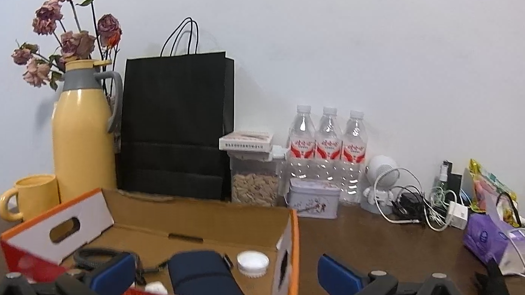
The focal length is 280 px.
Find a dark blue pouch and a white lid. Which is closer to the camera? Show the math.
Dark blue pouch: at (204, 277), depth ≈ 28.9 cm
White lid: at (252, 262), depth ≈ 35.0 cm
Depths: 28.9 < 35.0
Closer to the camera: dark blue pouch
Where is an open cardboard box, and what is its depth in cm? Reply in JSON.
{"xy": [196, 218], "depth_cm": 43.0}
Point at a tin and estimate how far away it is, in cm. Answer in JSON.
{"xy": [313, 203], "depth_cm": 54.8}
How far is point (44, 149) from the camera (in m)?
0.819
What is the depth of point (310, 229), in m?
0.497
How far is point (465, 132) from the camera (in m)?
0.540
